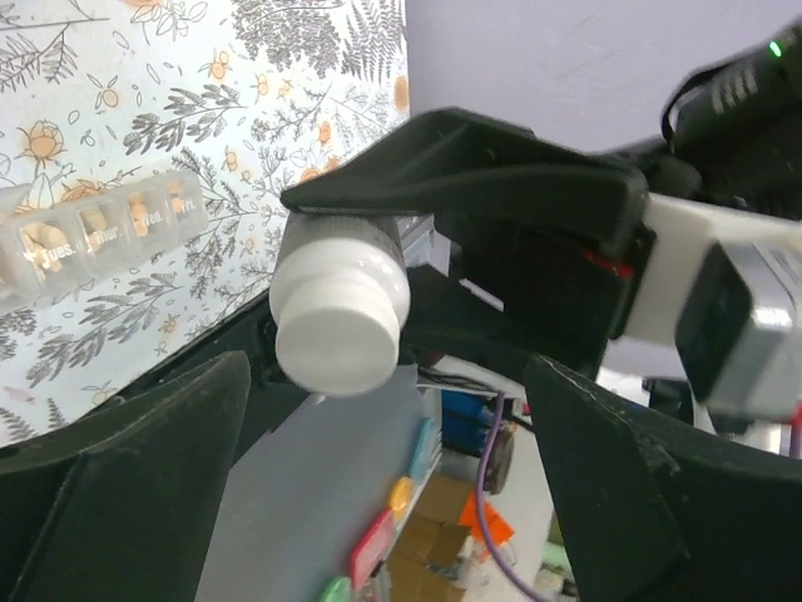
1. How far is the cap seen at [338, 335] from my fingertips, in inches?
0.7in.
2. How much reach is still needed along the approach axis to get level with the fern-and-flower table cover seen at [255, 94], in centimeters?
28.4cm.
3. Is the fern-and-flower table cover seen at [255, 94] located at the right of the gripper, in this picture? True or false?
False.
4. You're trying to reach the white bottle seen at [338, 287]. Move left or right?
Left.
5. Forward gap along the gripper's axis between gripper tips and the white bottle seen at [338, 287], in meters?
0.020m.
